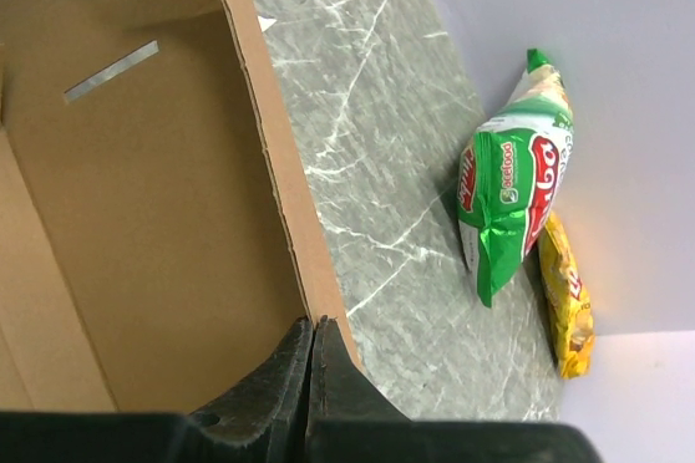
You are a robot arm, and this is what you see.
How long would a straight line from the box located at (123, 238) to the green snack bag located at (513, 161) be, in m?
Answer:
about 0.337 meters
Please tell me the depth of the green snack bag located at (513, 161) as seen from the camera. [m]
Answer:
about 0.418 meters
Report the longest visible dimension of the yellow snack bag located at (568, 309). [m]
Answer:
about 0.223 meters
